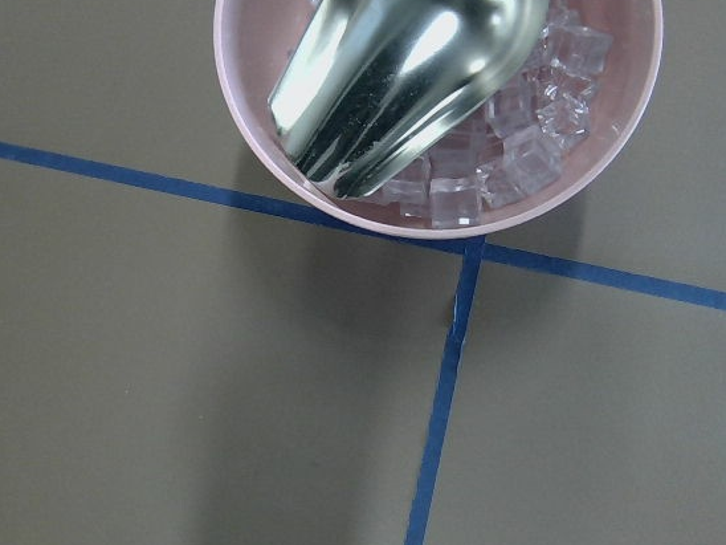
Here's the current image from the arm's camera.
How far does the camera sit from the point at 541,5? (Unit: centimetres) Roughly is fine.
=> 28 centimetres
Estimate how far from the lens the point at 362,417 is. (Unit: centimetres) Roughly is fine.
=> 35 centimetres
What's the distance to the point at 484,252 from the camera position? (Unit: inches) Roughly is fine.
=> 14 inches
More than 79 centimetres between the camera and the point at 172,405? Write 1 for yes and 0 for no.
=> 0
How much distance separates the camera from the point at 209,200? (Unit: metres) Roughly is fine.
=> 0.37 metres
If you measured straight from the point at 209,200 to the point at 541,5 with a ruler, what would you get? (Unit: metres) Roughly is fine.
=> 0.21 metres
